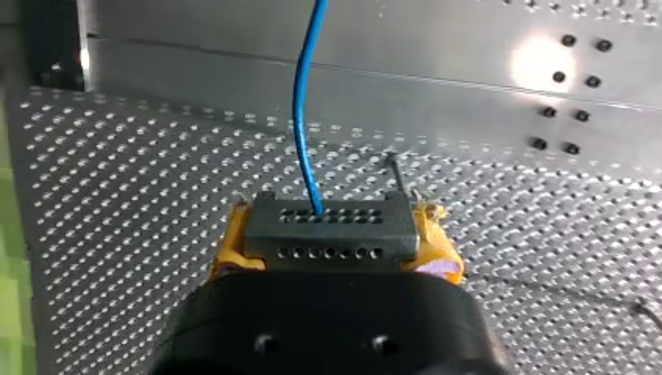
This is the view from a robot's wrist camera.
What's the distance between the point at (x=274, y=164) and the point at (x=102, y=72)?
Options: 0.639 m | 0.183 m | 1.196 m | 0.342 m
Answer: 0.183 m
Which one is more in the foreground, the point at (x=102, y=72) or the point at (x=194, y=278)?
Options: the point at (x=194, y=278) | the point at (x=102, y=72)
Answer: the point at (x=102, y=72)
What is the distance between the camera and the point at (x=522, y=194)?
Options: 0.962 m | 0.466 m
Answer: 0.466 m
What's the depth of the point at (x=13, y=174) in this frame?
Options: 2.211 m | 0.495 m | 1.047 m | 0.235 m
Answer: 0.495 m
